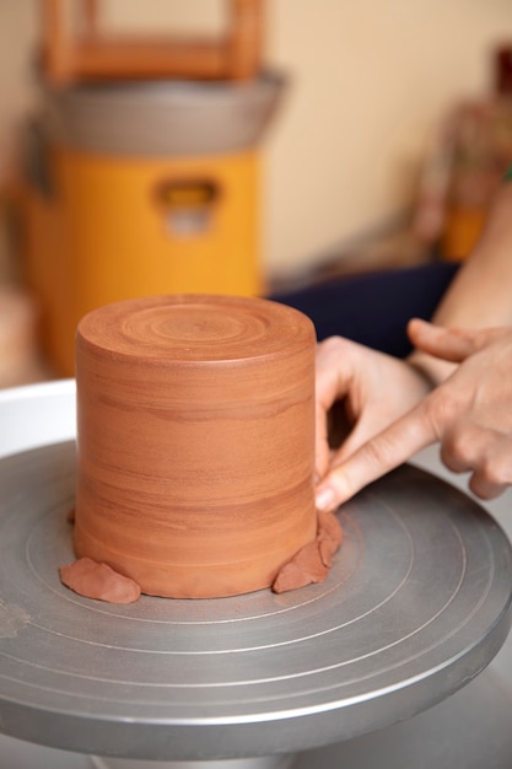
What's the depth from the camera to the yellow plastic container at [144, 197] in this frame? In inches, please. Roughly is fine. 81 inches
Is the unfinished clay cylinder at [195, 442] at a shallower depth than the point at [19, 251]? yes
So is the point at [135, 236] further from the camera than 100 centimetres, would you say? yes
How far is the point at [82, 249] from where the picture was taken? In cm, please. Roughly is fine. 208 centimetres
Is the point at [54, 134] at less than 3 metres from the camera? yes
